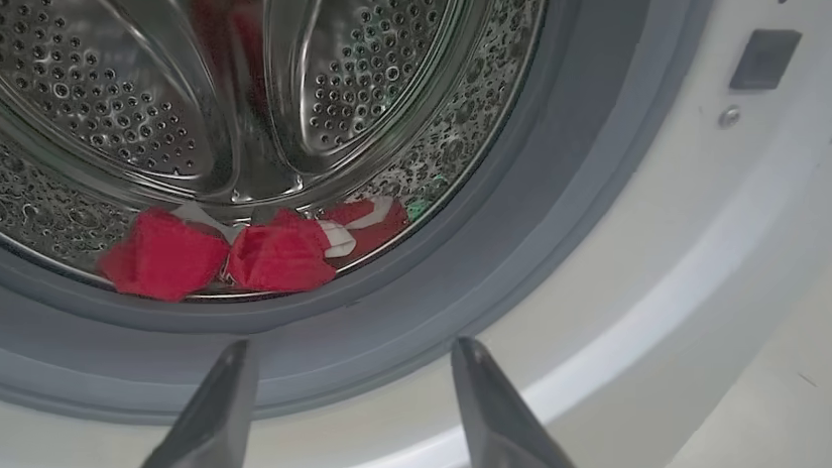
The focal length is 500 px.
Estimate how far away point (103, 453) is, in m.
0.23
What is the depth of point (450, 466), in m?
0.27
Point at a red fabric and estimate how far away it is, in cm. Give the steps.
Pixel: (164, 263)
Opposite edges: (134, 294), (196, 224)
Apparent span = √((196 - 134)² + (294 - 224)²) = 94 px
Physical span ≈ 4.4 cm
Depth = focal length × physical span / apparent span = 500 × 4.4 / 94 = 23.4 cm
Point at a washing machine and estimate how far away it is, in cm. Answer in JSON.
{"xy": [630, 92], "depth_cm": 16.0}
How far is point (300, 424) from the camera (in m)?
0.24
